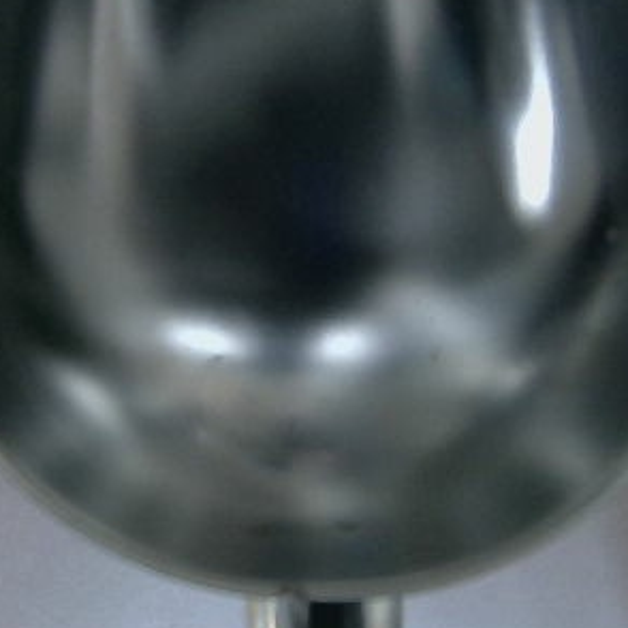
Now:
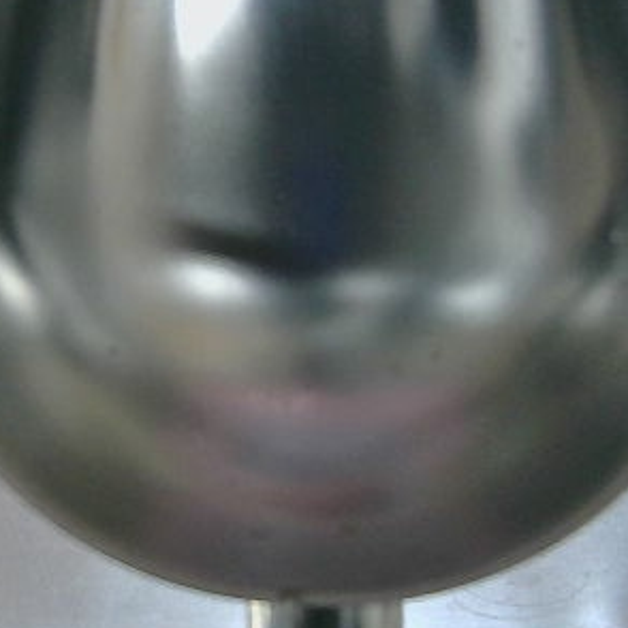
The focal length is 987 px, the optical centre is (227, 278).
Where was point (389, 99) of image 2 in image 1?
moved
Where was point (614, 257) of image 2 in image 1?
on the gripper
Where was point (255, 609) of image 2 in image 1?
on the gripper
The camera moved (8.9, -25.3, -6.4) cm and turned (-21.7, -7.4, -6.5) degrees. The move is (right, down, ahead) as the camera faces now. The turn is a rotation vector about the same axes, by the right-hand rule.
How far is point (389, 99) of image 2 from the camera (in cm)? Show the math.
Same point in image 1: it moved, so can't triangulate
Estimated depth ≈ 10.0 cm
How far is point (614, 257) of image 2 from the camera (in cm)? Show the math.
Same point in image 1: it moves with the camera, so can't triangulate
Estimated depth ≈ 10.6 cm
